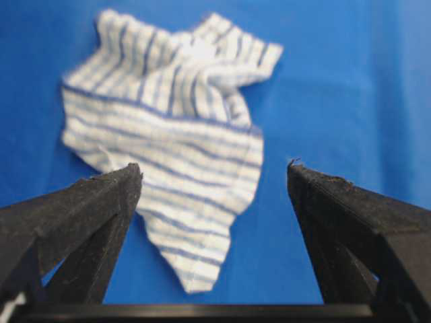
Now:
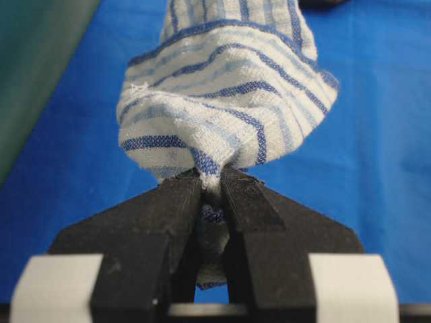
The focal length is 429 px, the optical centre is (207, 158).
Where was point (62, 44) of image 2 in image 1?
out of view
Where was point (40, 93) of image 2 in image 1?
out of view
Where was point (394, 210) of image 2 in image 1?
[427, 140]
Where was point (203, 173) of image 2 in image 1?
moved
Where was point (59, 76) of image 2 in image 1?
out of view
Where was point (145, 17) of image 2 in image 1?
out of view
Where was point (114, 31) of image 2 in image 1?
out of view
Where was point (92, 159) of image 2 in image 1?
[13, 89]
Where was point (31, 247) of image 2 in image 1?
out of view
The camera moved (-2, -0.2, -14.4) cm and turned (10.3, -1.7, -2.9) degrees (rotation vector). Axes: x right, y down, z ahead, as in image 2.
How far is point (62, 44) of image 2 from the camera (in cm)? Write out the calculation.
Same point in image 1: out of view, so can't triangulate
Depth by eye ≈ 65.2 cm
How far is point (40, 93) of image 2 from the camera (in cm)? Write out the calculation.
Same point in image 1: out of view, so can't triangulate
Depth by eye ≈ 60.3 cm
